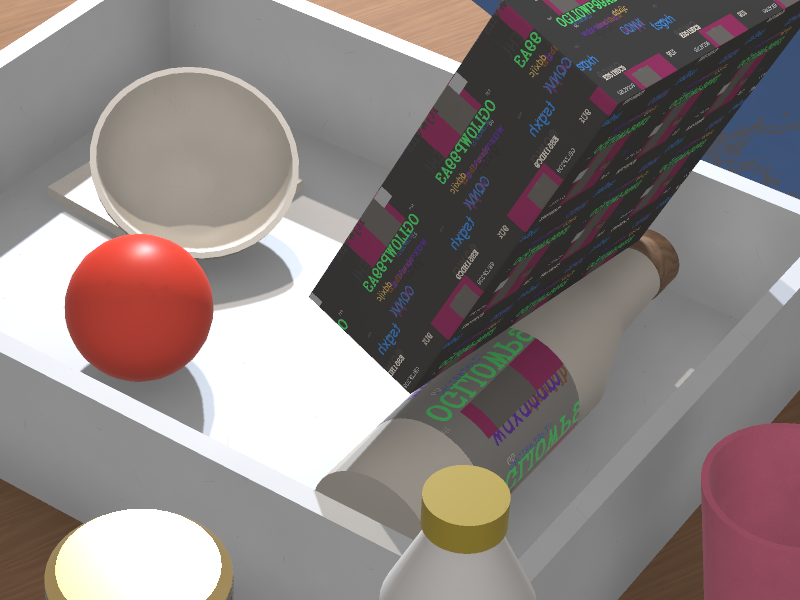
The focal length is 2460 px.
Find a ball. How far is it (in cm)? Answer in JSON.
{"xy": [139, 307], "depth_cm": 107.8}
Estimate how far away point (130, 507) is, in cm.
102.7
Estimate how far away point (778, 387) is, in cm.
110.9
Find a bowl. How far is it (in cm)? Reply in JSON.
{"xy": [194, 161], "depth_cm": 121.1}
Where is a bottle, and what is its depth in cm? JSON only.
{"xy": [505, 393], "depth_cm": 103.8}
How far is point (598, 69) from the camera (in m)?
0.903
